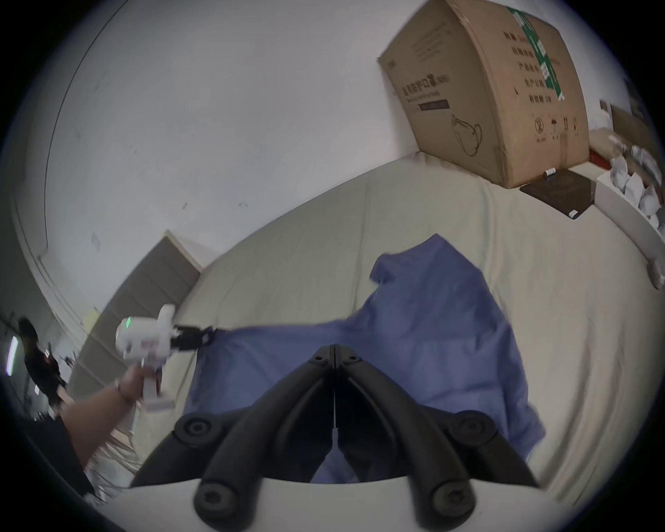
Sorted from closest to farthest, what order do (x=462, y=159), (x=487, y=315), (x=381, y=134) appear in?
(x=487, y=315) < (x=462, y=159) < (x=381, y=134)

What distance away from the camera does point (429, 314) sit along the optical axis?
24.9cm

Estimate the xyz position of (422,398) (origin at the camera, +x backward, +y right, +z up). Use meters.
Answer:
(-0.173, 0.100, -0.147)

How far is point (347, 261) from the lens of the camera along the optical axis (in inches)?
18.08

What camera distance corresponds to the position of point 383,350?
0.805 ft

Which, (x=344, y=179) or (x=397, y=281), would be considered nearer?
(x=397, y=281)

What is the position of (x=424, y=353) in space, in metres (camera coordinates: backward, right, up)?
(-0.212, 0.114, -0.109)

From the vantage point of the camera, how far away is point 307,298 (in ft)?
1.415

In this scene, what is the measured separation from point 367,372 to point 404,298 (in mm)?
234

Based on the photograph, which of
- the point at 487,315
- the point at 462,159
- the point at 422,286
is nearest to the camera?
the point at 487,315

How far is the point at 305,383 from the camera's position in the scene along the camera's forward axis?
7.3 centimetres

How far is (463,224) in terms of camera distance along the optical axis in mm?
335

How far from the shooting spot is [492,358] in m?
0.156

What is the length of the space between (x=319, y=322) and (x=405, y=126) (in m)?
0.863

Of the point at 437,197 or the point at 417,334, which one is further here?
the point at 437,197

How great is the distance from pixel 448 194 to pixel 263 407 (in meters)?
0.557

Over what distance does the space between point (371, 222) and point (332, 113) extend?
551 mm

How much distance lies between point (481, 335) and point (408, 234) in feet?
0.891

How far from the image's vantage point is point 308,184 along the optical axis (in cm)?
86.3

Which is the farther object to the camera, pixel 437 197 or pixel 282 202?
pixel 282 202

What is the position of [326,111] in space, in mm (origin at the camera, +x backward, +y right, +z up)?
(-659, -24, 651)

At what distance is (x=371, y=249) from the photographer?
1.452ft

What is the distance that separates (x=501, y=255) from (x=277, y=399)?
0.345 m
